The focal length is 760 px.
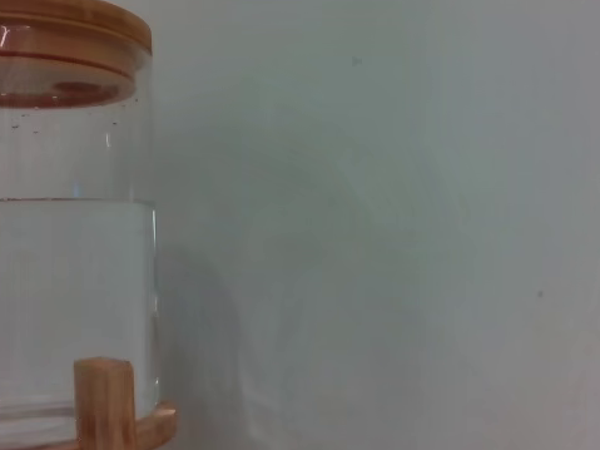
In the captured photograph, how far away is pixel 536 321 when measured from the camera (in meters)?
0.425

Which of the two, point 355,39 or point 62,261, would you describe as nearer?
point 62,261

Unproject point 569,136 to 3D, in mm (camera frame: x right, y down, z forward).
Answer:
(148, -49, 412)

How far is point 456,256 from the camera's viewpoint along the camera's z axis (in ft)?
1.460

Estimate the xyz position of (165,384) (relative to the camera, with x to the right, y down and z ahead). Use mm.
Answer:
(-96, 115, 558)

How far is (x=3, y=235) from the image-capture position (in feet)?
1.230

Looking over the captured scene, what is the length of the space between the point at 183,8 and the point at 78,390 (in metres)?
0.280

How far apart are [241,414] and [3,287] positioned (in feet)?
0.682

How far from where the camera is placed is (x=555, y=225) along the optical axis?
417 mm

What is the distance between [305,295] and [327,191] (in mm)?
70

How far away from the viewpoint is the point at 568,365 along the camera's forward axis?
418 mm

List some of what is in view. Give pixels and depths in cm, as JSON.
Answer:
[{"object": "jug", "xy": [26, 236], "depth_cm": 37.9}]

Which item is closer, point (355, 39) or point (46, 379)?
point (46, 379)

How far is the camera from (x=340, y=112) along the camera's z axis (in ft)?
1.563

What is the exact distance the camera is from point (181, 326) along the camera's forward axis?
54.8 cm

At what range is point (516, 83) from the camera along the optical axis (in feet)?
1.391

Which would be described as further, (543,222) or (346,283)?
(346,283)

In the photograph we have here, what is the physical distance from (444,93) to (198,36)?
184mm
